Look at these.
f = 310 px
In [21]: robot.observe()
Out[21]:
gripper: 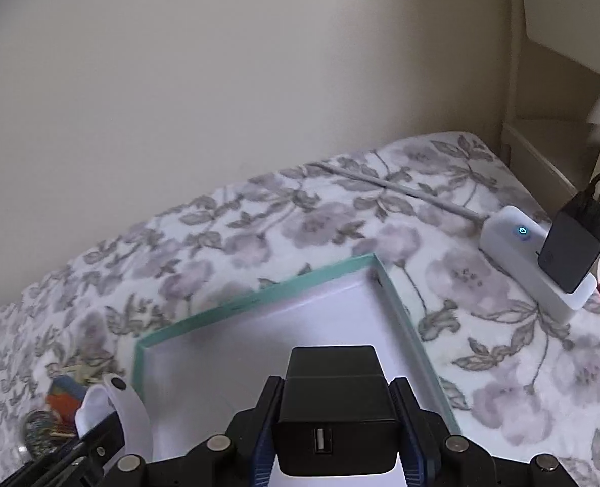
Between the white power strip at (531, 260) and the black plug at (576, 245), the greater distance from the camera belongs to the white power strip.
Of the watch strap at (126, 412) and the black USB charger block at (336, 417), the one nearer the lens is the black USB charger block.
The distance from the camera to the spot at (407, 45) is 33.7 cm.
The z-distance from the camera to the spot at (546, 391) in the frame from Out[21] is 15.6 cm.
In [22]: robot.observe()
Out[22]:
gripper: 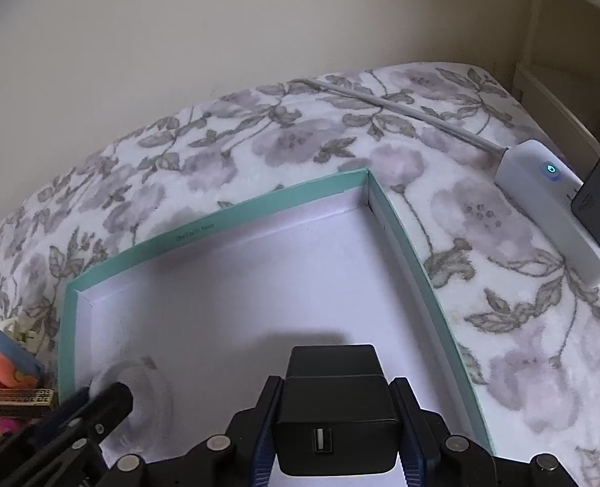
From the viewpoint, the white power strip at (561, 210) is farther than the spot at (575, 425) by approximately 5.2 cm.
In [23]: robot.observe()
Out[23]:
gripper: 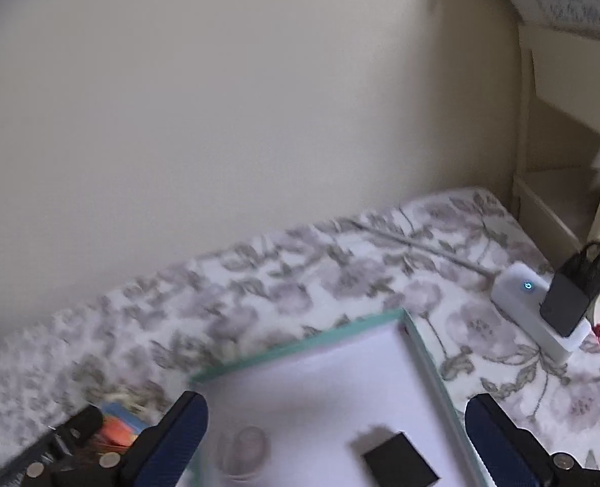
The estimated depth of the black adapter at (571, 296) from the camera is 17.9 cm.
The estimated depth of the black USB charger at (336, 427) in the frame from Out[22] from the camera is 8.2 cm.
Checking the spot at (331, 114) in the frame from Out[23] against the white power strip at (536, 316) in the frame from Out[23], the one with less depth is the white power strip at (536, 316) in the frame from Out[23].
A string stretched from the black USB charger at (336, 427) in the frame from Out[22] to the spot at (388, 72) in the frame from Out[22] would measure 36.0 cm.
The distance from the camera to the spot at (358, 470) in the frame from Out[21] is 8.1 cm.
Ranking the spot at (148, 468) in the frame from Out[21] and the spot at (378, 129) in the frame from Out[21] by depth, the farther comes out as the spot at (378, 129) in the frame from Out[21].
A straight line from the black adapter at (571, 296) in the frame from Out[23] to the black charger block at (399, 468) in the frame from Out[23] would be 19.7 cm long.
